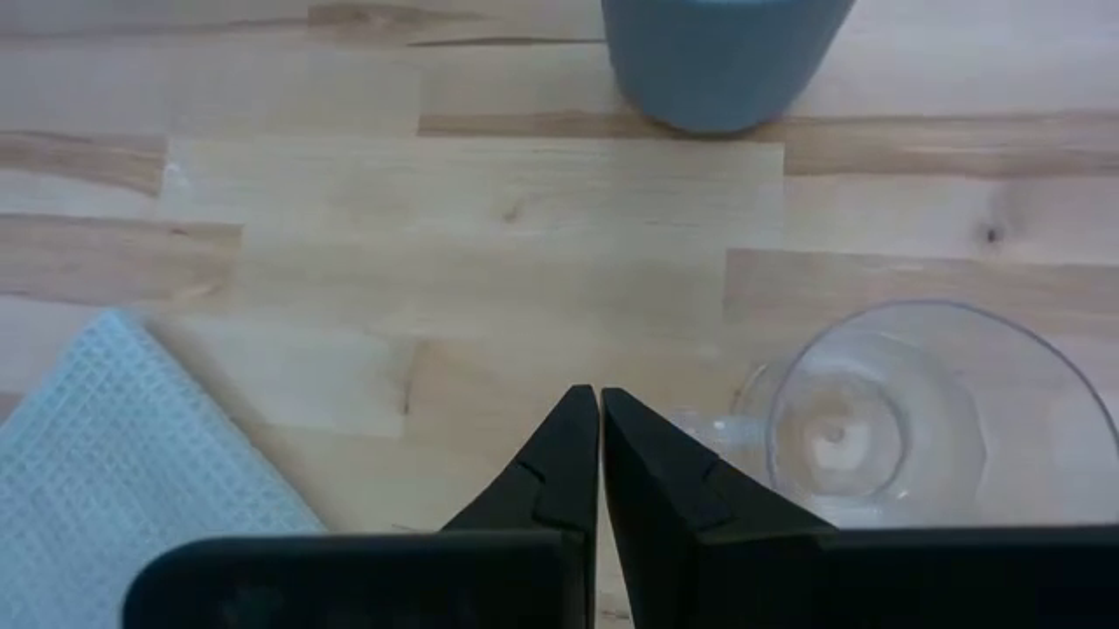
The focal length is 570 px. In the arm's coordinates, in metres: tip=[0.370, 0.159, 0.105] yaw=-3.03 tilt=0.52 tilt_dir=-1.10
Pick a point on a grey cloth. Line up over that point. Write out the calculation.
Grey cloth: pixel (133, 474)
Going straight down, the gripper lands at: (642, 395)
Offset right in the image ≈ -0.205 m
Offset up in the image ≈ -0.032 m
Image right, in the arm's axes = (cos(yaw), sin(yaw)) = (cos(-3.03), sin(-3.03)) = (-0.994, -0.111)
Image up, in the arm's axes = (-sin(yaw), cos(yaw)) = (0.111, -0.994)
Move = offset right · image right + offset up · image up = -0.205 · (-0.994, -0.111) + (-0.032) · (0.111, -0.994) = (0.200, 0.055) m
New position = tip + move = (0.370, 0.159) + (0.200, 0.055) = (0.570, 0.214) m
Distance to move = √(0.200² + 0.055²) = 0.207 m
Lined up before moving (within 0.02 m)? 0.207 ≥ 0.02, so no
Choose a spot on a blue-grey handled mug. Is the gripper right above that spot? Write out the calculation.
Blue-grey handled mug: pixel (717, 60)
Going straight down, the gripper lands at: (642, 395)
Offset right in the image ≈ 0.027 m
Offset up in the image ≈ 0.100 m
Image right, in the arm's axes = (cos(yaw), sin(yaw)) = (cos(-3.03), sin(-3.03)) = (-0.994, -0.111)
Image up, in the arm's axes = (-sin(yaw), cos(yaw)) = (0.111, -0.994)
Move = offset right · image right + offset up · image up = 0.027 · (-0.994, -0.111) + 0.100 · (0.111, -0.994) = (-0.016, -0.102) m
New position = tip + move = (0.370, 0.159) + (-0.016, -0.102) = (0.354, 0.057) m
Distance to move = √((-0.016)² + (-0.102)²) = 0.103 m
Lined up (within 0.02 m)? 0.103 ≥ 0.02, so no
